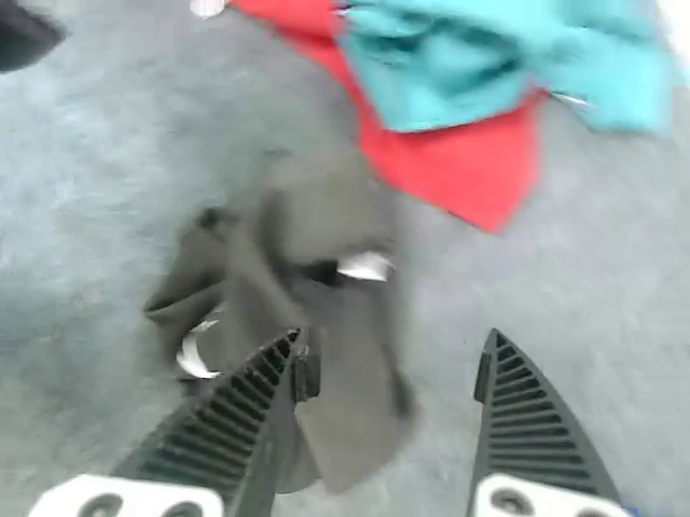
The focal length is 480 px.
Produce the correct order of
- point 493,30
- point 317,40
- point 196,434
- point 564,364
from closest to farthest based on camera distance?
point 196,434
point 493,30
point 317,40
point 564,364

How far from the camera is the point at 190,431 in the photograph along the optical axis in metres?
0.089

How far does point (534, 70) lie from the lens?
262mm

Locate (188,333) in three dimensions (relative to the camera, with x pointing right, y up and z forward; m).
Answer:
(-0.096, -0.043, 0.279)

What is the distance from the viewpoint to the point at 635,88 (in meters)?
0.330

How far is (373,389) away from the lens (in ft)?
1.011

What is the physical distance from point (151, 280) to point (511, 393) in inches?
9.30

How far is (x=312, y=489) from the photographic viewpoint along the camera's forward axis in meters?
0.298

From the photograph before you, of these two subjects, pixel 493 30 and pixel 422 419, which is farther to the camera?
pixel 422 419

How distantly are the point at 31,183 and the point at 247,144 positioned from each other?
0.120 metres

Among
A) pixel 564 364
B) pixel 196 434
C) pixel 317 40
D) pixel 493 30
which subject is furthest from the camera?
pixel 564 364

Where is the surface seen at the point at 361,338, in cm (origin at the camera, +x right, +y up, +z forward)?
(0.4, -5.1, 30.8)

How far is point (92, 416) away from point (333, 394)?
138mm

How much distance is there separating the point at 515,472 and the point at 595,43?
0.325 metres

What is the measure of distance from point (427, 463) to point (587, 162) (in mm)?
235

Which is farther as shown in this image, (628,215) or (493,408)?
(628,215)

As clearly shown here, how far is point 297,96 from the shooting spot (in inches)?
11.96

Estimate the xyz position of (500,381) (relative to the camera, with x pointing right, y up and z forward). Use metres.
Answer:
(0.032, -0.027, 0.106)

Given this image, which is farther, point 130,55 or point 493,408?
point 130,55

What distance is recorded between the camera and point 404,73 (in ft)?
0.892

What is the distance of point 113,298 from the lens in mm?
279

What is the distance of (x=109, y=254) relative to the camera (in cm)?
27.9

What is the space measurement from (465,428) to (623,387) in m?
0.123
